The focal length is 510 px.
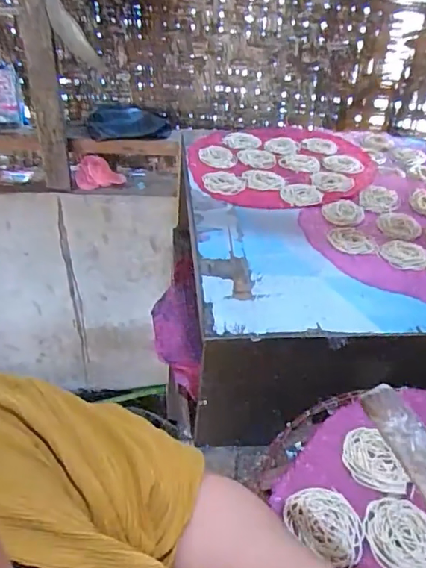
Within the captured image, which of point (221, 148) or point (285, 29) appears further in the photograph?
point (285, 29)

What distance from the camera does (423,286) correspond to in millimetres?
718

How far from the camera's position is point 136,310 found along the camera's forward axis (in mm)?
1506

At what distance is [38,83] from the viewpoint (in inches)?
42.98

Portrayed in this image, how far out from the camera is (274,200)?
878 millimetres

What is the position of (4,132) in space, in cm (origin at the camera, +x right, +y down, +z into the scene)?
(-52.5, -38.2, 126.9)

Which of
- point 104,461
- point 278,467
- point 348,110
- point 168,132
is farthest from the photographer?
point 348,110

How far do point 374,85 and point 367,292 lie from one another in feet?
2.667

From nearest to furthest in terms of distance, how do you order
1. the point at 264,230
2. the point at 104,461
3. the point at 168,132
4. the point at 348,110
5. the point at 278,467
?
the point at 104,461 < the point at 278,467 < the point at 264,230 < the point at 168,132 < the point at 348,110

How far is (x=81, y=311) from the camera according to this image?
1516 millimetres

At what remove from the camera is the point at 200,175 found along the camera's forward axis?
92.0 centimetres

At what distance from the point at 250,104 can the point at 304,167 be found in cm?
42.0

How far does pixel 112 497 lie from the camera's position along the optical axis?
0.299 metres

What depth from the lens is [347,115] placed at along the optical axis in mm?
1330

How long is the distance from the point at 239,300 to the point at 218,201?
24.2cm

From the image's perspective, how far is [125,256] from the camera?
4.547 ft

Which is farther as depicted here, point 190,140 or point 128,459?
point 190,140

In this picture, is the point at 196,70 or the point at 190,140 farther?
the point at 196,70

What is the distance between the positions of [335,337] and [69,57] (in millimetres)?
972

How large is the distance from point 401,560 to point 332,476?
92 mm

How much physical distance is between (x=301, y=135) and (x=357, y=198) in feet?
0.974

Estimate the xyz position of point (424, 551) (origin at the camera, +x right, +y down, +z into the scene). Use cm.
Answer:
(18.9, 23.9, 46.2)

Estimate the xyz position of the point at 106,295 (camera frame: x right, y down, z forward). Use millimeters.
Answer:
(-310, 32, 1475)
